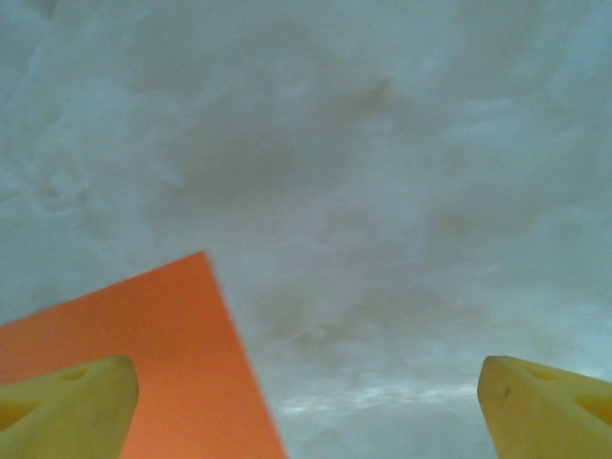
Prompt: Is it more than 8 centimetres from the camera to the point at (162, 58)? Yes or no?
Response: Yes.

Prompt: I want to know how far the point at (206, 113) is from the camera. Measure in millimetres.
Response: 140 millimetres.

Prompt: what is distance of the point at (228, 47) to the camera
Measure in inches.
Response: 5.2 inches.

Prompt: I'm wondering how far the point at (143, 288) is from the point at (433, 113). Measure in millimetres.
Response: 136 millimetres.

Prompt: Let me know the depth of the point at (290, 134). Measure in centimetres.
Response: 13.1 centimetres.

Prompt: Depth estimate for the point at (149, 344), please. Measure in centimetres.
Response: 17.1 centimetres.

